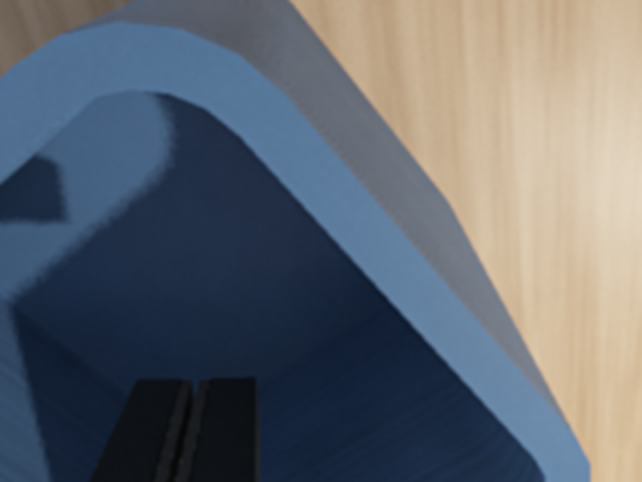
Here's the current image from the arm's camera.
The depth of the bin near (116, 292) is 144 millimetres.
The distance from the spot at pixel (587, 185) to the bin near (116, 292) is 116 millimetres.
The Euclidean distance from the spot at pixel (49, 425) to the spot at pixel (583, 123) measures 138 millimetres.
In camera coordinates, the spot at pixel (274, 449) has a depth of 135 millimetres.
